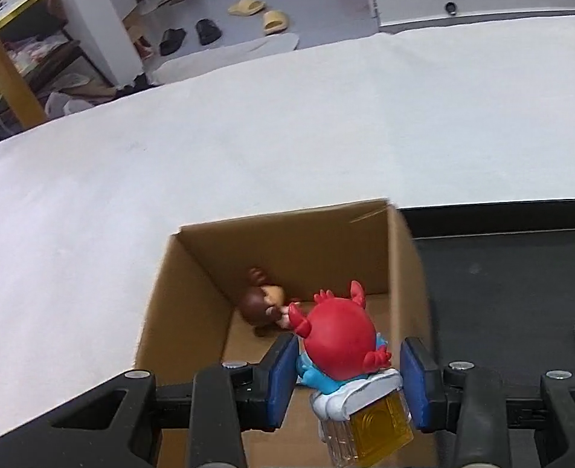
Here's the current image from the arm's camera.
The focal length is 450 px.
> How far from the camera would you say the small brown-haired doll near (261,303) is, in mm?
304 millimetres or so.
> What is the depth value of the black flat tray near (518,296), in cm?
28.7 centimetres, roughly.
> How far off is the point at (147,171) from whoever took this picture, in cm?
Roughly 55.4 centimetres.
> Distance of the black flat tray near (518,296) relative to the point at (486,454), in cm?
Just about 26.5 centimetres.
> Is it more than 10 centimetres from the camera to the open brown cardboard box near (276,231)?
yep
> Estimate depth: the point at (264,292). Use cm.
30.7 centimetres from the camera.
